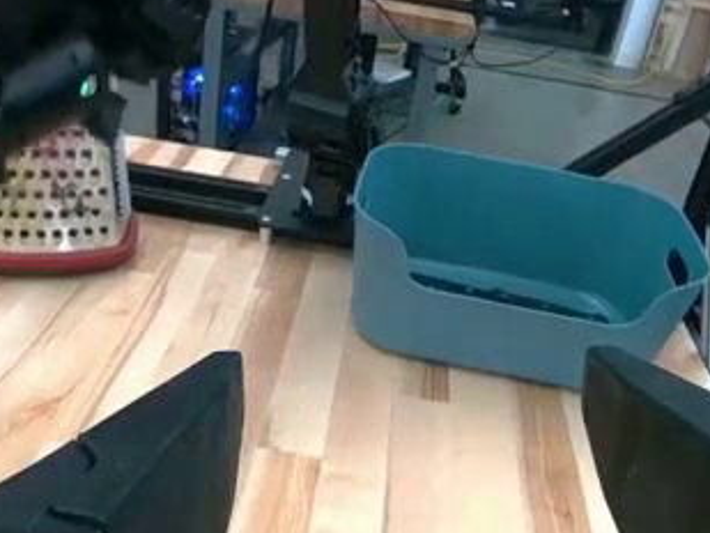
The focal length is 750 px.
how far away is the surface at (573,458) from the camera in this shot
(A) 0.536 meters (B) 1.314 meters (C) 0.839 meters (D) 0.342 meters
A

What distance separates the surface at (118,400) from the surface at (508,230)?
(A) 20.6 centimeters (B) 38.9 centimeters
B

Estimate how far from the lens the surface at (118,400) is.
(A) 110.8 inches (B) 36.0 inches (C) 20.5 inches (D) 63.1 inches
C

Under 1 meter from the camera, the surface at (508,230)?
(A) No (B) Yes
B

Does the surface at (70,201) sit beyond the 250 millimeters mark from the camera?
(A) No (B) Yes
B

